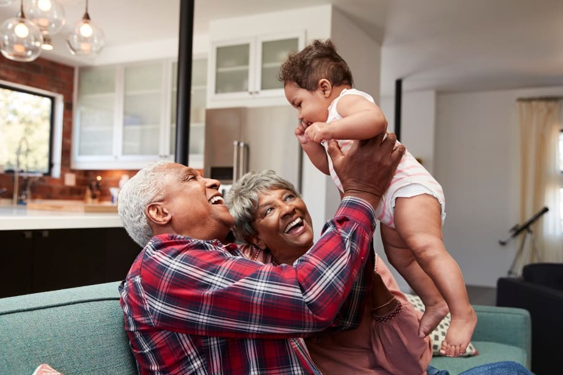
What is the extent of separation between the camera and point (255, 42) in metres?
5.08

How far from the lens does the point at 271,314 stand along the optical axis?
3.34 ft

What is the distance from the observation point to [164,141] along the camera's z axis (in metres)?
5.93

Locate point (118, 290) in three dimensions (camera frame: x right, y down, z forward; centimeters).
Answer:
(-41, 26, 132)

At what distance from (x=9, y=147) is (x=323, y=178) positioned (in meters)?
3.64

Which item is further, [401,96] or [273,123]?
[401,96]

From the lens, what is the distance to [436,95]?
8123 millimetres

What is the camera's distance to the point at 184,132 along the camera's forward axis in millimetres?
2912

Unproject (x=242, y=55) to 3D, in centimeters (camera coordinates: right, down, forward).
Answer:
(-38, -128, 516)

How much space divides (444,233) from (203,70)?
473cm

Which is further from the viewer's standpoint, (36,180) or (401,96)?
(401,96)

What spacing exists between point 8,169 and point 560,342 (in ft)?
18.2

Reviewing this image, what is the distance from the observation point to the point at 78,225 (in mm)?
2516

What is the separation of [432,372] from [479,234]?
266 inches

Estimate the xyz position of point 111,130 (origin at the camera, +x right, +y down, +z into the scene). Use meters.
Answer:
(-2.05, -0.69, 6.35)

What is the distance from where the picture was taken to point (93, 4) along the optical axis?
4.82 metres

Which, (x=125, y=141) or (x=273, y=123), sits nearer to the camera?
(x=273, y=123)

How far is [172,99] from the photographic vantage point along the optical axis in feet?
19.6

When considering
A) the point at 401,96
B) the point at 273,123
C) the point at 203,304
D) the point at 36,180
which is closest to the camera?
the point at 203,304

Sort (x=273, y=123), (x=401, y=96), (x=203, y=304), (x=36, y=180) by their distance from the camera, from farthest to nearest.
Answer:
(x=401, y=96) > (x=36, y=180) > (x=273, y=123) > (x=203, y=304)

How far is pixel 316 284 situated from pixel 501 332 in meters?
2.21

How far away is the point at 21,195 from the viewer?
5.89m

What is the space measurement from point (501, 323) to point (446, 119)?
586 centimetres
